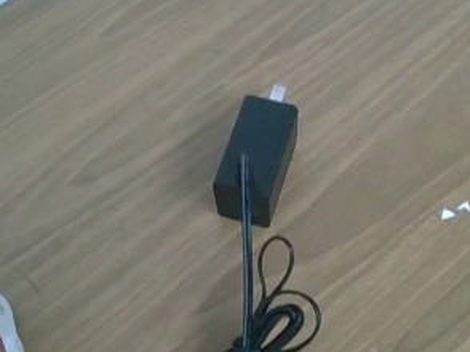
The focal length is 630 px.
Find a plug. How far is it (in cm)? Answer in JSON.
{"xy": [264, 133], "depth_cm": 27.9}
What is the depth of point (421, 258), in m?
0.29
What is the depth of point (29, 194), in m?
0.31
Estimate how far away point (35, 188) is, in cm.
31.0
